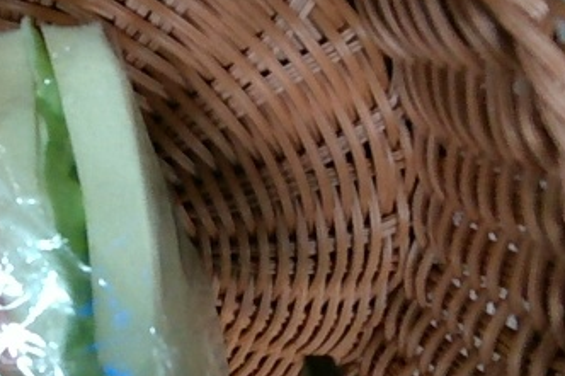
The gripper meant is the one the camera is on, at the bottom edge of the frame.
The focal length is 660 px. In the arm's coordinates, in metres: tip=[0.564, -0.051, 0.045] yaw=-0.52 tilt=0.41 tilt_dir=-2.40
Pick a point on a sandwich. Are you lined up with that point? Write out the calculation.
Sandwich: pixel (45, 254)
Spot straight below the gripper: (155, 289)
Gap right in the image ≈ -0.011 m
Gap up in the image ≈ 0.053 m
Image right, in the arm's axes = (cos(yaw), sin(yaw)) = (cos(-0.52), sin(-0.52)) = (0.868, -0.497)
Image up, in the arm's axes = (-sin(yaw), cos(yaw)) = (0.497, 0.868)
Move = gap right * image right + gap up * image up = -0.011 * (0.868, -0.497) + 0.053 * (0.497, 0.868) = (0.017, 0.051) m
Target = tip + move = (0.564, -0.051) + (0.017, 0.051) = (0.581, 0.000) m
Length of the move = sqrt(0.017^2 + 0.051^2) = 0.054 m
Lined up (within 0.02 m)? 0.054 >= 0.02, so no
